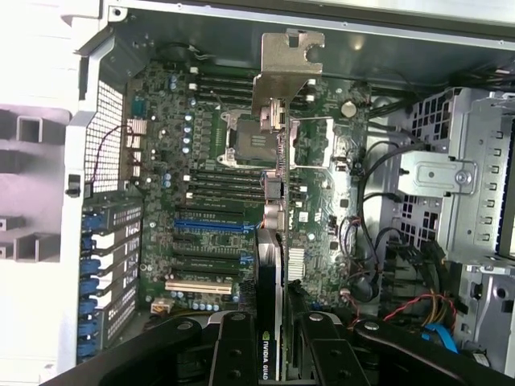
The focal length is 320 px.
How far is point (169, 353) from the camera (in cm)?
9.1
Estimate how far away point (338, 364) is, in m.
0.079
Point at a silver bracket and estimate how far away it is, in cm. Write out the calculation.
Pixel: (430, 174)
Opposite edges: (401, 171), (476, 179)
Apparent size = √((476 − 401)² + (179 − 171)²) = 75 px
Real size ≈ 8.3 cm
Distance from the camera = focal length × real size / apparent size = 320 × 8.3 / 75 = 35.4 cm
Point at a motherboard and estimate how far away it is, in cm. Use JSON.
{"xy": [203, 156], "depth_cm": 40.9}
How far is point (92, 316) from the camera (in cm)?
30.7
